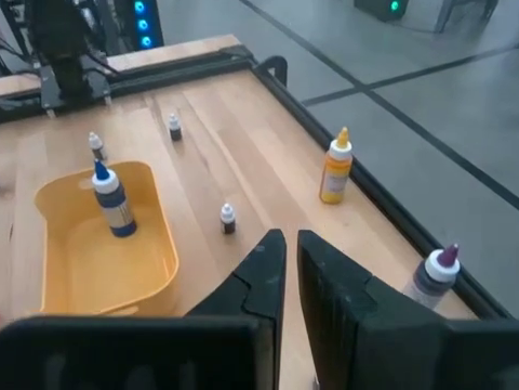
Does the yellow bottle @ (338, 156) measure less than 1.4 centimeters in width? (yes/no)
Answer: No
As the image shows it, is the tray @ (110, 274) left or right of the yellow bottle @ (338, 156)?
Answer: Left
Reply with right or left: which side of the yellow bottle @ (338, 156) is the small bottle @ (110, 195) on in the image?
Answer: Left
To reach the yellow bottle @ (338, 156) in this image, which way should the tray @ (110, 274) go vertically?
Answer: Up
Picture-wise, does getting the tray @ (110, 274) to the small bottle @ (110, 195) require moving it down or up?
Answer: Up
